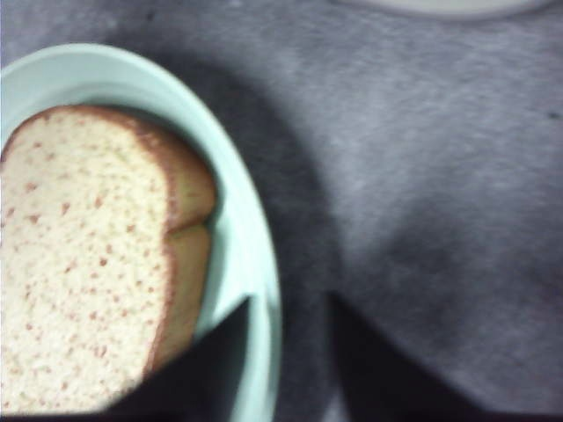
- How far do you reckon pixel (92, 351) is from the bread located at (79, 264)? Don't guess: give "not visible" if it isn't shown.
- 32 mm
